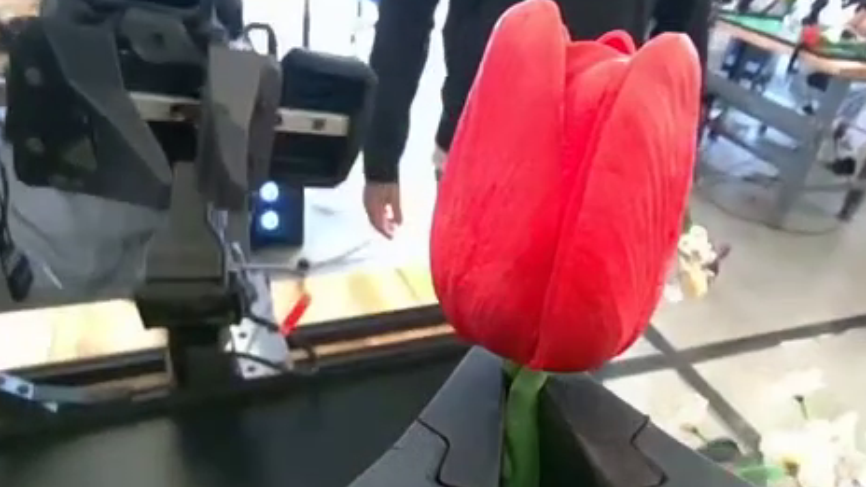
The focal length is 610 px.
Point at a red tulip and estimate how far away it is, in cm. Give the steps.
Pixel: (566, 183)
Edge pixels: (449, 159), (681, 222)
Apparent span = √((681 - 449)² + (222 - 159)²) = 240 px
Real span ≈ 3.3 cm
Depth = focal length · real span / apparent span = 610 · 3.3 / 240 = 8.4 cm
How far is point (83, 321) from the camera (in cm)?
64.5
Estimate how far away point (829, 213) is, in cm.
340.5
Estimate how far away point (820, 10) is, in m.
3.207
